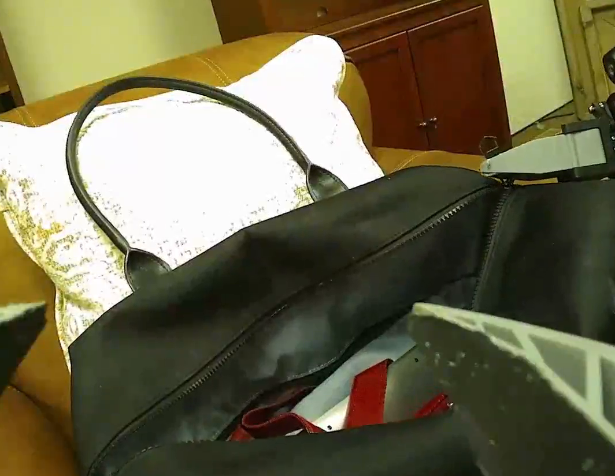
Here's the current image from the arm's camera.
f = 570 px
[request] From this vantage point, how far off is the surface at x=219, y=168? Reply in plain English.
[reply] 20.4 inches or so.
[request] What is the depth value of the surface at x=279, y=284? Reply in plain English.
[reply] It's roughly 17.4 inches from the lens.
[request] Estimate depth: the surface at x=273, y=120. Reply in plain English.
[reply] Around 21.6 inches.
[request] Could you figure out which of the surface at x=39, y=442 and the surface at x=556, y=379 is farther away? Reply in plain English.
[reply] The surface at x=39, y=442 is deeper.
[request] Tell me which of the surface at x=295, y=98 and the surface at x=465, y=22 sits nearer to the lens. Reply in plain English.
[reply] Closer: the surface at x=295, y=98
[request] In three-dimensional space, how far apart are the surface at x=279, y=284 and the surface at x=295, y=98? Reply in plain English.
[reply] Roughly 8.9 inches in a straight line.
